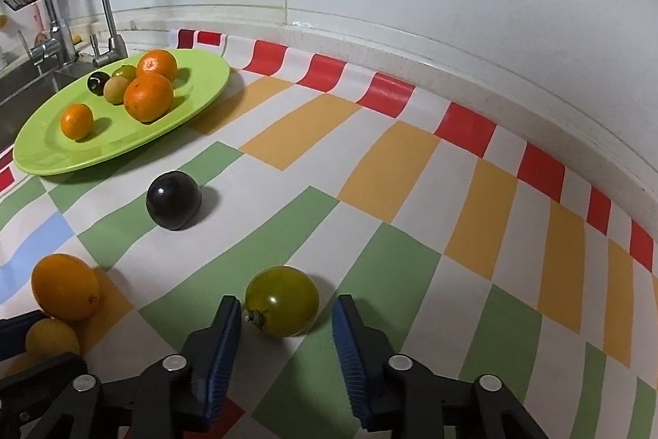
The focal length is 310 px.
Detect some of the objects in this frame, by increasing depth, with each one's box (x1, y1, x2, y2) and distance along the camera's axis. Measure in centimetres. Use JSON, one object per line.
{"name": "orange fruit", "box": [31, 254, 100, 322], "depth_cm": 10.7}
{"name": "green tomato", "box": [245, 266, 320, 337], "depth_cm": 11.0}
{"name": "black ball", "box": [146, 171, 202, 230], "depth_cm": 14.7}
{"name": "orange fruit", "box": [60, 104, 94, 141], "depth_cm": 19.9}
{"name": "green plate", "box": [13, 49, 230, 176], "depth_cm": 20.1}
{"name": "orange fruit", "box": [123, 71, 174, 123], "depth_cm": 20.4}
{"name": "small brown fruit", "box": [103, 76, 130, 105], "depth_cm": 24.0}
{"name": "orange fruit", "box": [137, 50, 178, 82], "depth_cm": 24.1}
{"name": "green tomato", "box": [112, 64, 137, 82], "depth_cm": 25.6}
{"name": "black ball", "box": [87, 70, 110, 96], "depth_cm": 25.8}

